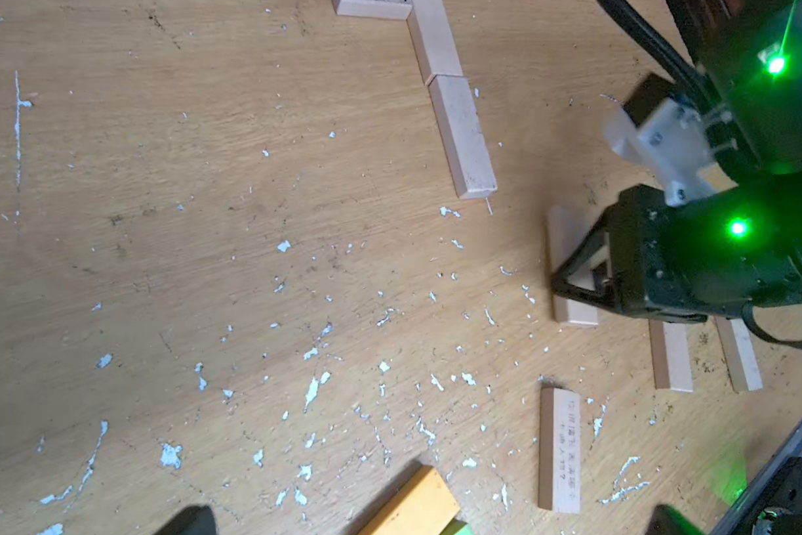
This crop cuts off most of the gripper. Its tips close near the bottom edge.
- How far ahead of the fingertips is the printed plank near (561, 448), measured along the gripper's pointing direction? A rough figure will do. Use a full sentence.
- Looking down the gripper's axis, the fingertips are behind the printed plank near (561, 448) by 16 cm.
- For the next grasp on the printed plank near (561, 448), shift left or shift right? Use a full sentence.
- To grasp the printed plank near (561, 448), the jaws have to slide right.
